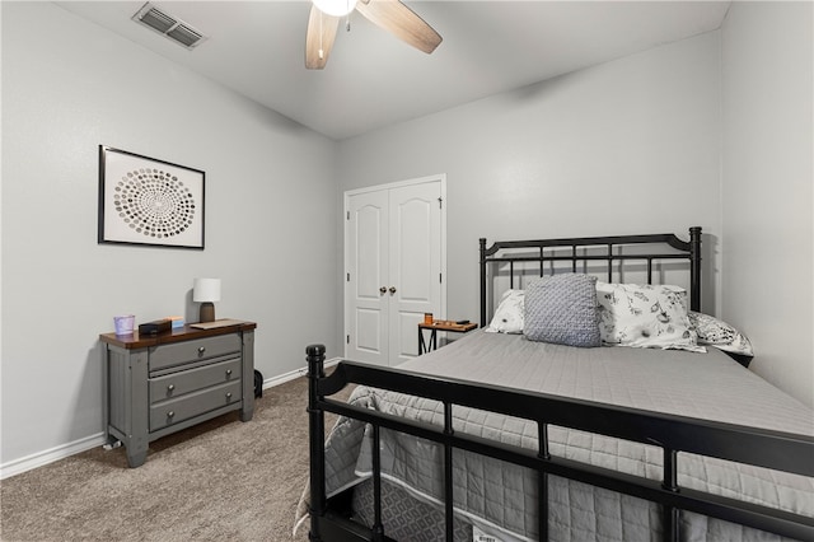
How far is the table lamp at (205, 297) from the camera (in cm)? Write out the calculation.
Edges: (207, 277), (207, 322)
Actual span ≈ 33.7 cm
Span in pixels = 322 − 277 = 45 px
Focal length ≈ 340 px
Distance = focal length × actual span ÷ span in pixels = 340 × 33.7 ÷ 45 = 254.6 cm
